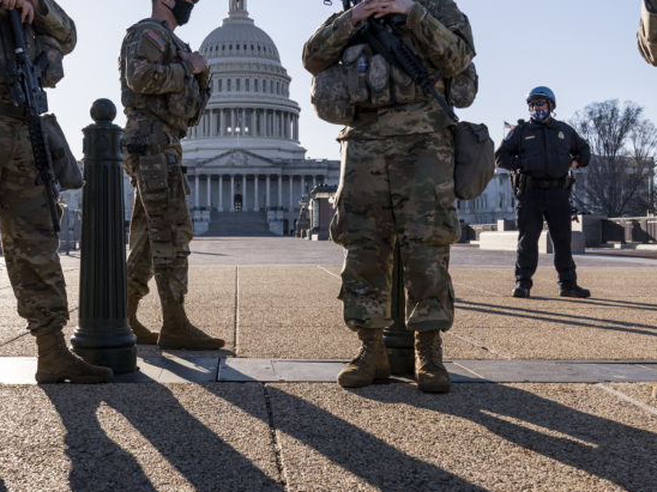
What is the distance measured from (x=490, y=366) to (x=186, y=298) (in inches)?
177

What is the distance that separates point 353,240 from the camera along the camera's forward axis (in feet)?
13.0

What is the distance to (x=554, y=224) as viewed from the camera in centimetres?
939

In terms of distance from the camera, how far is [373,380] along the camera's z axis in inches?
155

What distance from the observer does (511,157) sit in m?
9.60

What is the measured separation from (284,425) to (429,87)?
5.82 feet

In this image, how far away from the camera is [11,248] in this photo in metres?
3.73

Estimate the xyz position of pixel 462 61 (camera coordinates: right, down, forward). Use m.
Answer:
(0.63, -0.88, 3.96)

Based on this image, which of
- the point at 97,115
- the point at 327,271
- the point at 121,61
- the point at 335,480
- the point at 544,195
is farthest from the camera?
the point at 327,271

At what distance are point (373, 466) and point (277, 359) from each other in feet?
6.86

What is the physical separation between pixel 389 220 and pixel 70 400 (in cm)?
171

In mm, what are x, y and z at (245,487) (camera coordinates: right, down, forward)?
(-232, 672, 2249)

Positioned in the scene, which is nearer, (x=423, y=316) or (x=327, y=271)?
(x=423, y=316)

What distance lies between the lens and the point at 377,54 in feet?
13.1

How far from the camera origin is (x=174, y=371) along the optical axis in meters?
4.16

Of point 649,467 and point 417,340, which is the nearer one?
point 649,467

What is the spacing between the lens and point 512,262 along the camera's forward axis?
17.4 metres

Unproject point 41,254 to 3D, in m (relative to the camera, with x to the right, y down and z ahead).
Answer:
(-1.36, 0.04, 3.74)

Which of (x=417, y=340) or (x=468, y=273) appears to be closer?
(x=417, y=340)

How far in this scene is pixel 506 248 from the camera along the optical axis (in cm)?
2516

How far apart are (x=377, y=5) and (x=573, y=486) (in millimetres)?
2342

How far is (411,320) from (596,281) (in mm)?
8362

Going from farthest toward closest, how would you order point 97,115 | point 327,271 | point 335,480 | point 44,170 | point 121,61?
1. point 327,271
2. point 121,61
3. point 97,115
4. point 44,170
5. point 335,480
